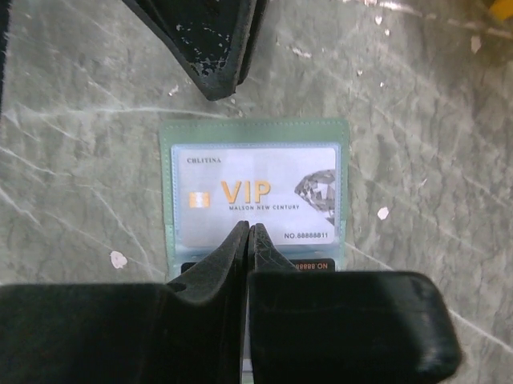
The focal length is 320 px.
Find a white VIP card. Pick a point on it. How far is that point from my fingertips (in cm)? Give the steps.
Where the fingertips would meet: pixel (255, 225), depth: about 14.9 cm
White VIP card: pixel (284, 188), depth: about 17.4 cm
Forward = object depth - fingertip depth = 17.4 - 14.9 = 2.5 cm
Right of the fingertips: about 1.5 cm
Down from the fingertips: about -1.8 cm
Distance = sqrt(forward^2 + right^2 + down^2) = sqrt(2.5^2 + 1.5^2 + (-1.8)^2) = 3.4 cm
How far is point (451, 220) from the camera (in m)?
0.195
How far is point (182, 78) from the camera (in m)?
0.173
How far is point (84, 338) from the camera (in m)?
0.030
